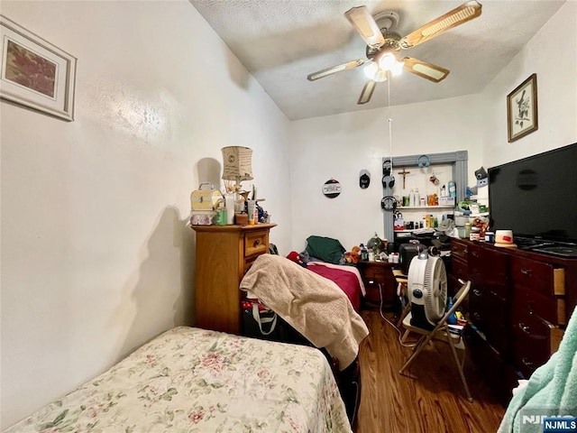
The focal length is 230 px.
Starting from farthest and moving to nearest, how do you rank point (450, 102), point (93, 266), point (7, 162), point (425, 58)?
1. point (450, 102)
2. point (425, 58)
3. point (93, 266)
4. point (7, 162)

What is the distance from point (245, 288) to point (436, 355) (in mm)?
1960

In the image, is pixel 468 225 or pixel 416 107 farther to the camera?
pixel 416 107

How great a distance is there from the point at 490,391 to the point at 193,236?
2398 millimetres

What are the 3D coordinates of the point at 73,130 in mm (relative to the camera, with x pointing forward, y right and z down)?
(944, -898, -360)

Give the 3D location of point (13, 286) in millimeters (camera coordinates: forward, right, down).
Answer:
(771, -935, 238)

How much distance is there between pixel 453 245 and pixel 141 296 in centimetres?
293

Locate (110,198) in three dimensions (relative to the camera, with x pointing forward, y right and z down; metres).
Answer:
(1.08, -0.85, -0.09)

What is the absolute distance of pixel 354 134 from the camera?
349 cm

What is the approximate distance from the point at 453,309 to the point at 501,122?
7.48ft

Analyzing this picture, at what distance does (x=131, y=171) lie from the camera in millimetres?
1188

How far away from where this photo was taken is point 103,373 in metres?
0.98

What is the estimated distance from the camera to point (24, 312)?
0.79 metres

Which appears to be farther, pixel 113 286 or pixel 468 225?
pixel 468 225

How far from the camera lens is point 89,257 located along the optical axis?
100 centimetres

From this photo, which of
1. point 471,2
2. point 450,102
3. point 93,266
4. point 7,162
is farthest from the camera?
point 450,102

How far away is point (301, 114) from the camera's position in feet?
11.6

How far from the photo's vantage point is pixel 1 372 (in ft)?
2.40

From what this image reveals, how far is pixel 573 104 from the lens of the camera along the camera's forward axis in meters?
1.58

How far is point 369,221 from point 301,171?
1336mm

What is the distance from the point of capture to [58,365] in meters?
0.88

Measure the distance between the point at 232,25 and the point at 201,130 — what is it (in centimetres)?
91

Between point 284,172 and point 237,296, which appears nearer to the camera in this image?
point 237,296
